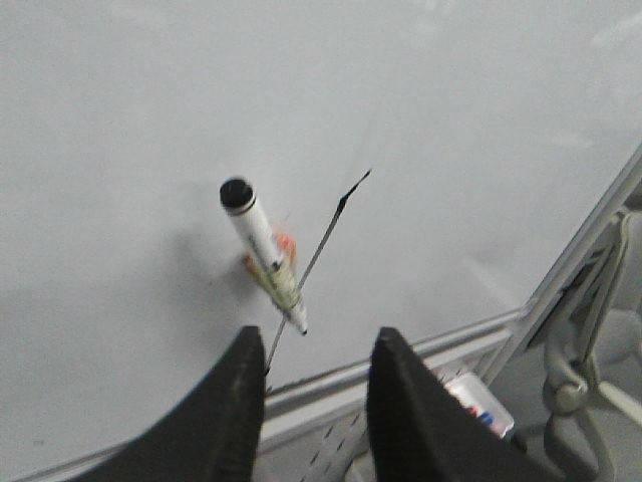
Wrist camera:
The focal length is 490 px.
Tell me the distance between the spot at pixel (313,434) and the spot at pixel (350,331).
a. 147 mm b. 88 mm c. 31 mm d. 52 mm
a

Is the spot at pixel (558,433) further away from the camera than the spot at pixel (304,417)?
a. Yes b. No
a

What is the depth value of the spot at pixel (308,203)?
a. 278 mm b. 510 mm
a

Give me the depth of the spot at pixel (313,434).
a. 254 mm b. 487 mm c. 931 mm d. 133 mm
b

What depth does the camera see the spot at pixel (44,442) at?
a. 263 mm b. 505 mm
a

